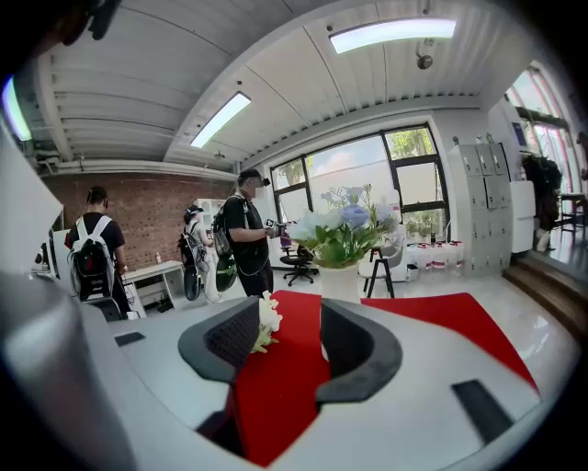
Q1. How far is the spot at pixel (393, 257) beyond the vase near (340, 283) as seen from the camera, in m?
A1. In this image, the spot at pixel (393, 257) is behind the vase near (340, 283) by roughly 0.98 m.

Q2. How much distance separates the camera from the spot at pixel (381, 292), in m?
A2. In this image, the depth of the spot at pixel (381, 292) is roughly 1.58 m.

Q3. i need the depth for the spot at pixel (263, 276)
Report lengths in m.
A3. Looking through the camera, the spot at pixel (263, 276) is about 1.13 m away.

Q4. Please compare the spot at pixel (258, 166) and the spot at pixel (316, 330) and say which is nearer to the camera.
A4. Between the spot at pixel (258, 166) and the spot at pixel (316, 330), the one more in the foreground is the spot at pixel (316, 330).

